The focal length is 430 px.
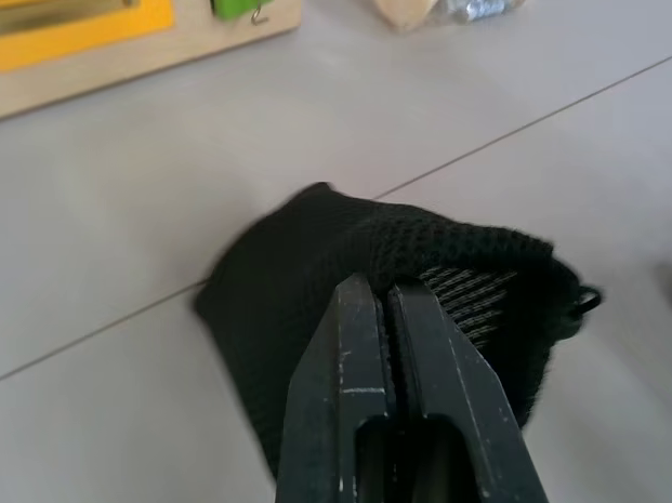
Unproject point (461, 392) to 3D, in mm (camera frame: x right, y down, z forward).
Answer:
(18, 20, 60)

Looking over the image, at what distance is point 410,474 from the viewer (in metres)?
0.060

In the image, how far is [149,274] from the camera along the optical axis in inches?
8.38

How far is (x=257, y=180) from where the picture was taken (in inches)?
9.92

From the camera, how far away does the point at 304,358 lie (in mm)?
68

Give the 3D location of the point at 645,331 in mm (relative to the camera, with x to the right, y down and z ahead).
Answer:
(175, 45, 239)

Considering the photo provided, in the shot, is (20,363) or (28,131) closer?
(20,363)

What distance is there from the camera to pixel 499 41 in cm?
37.6

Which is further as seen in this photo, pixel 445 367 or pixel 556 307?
pixel 556 307

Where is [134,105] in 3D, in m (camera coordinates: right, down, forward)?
(-0.126, -0.092, 0.265)

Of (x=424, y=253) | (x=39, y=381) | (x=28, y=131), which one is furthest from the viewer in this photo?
(x=28, y=131)

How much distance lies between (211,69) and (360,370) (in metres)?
0.283

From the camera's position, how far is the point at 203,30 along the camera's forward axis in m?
0.280

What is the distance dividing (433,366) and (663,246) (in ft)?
0.971

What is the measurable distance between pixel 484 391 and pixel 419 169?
0.234 m

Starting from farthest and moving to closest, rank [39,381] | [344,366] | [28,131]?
[28,131], [39,381], [344,366]

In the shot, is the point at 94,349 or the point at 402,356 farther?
the point at 94,349

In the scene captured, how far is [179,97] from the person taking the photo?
27.4 cm

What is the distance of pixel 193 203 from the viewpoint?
0.237 meters

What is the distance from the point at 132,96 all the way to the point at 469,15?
285 millimetres

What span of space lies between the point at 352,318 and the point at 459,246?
0.037m

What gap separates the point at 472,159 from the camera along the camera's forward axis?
294 millimetres

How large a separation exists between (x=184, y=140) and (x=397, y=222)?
203 mm
